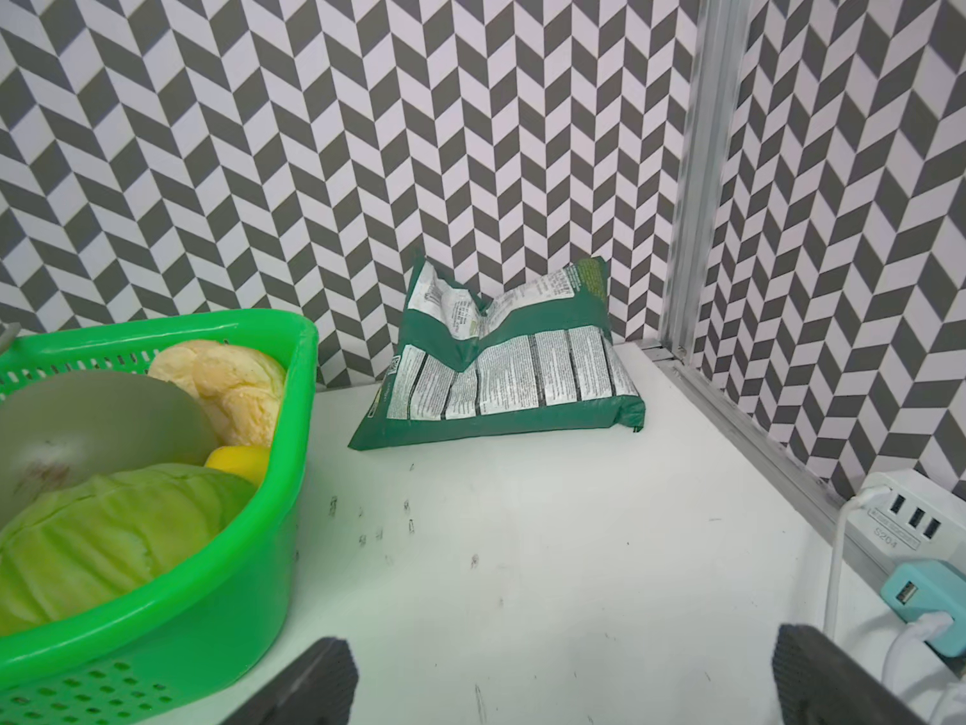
the bag at 504,373 sideways correction	left 0.017 meters
the power strip at 951,533 L/R of the jaws	right
lens-to-bag at 504,373 distance	0.361 meters
the power strip at 951,533 approach depth from the jaw tips	0.123 meters
